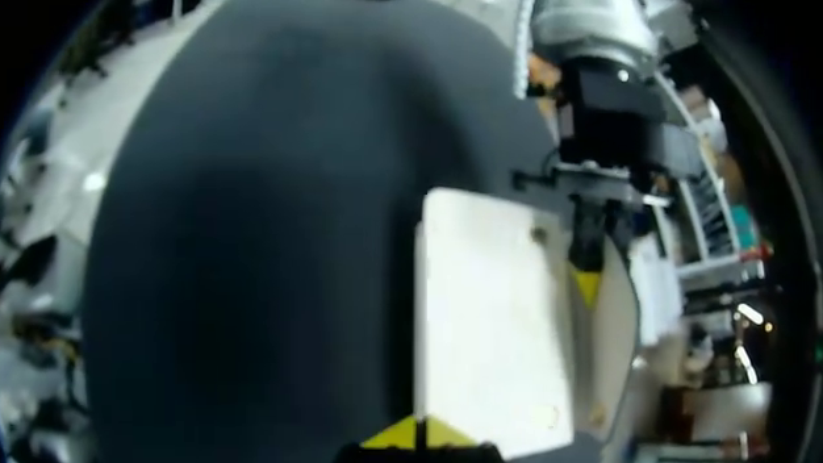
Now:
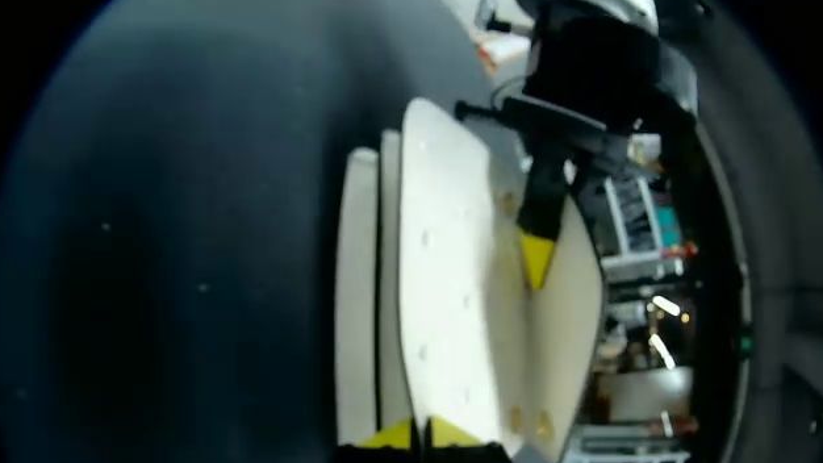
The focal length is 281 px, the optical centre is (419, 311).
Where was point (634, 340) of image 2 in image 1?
[720, 352]
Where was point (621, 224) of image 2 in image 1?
[699, 226]
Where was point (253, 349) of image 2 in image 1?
[305, 345]
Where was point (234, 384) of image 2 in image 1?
[292, 365]
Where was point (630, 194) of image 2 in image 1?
[705, 193]
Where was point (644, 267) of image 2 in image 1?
[725, 272]
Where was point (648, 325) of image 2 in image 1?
[735, 336]
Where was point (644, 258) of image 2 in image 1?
[724, 262]
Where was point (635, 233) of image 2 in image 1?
[714, 235]
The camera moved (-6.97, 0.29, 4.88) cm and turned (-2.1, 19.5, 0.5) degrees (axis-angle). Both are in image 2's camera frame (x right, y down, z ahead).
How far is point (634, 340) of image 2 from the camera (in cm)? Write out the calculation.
In image 1: (720, 352)
Lens distortion: too large to triangulate
Depth ≈ 277.6 cm
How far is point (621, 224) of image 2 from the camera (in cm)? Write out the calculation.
In image 1: (699, 226)
Lens distortion: too large to triangulate
Depth ≈ 195.8 cm
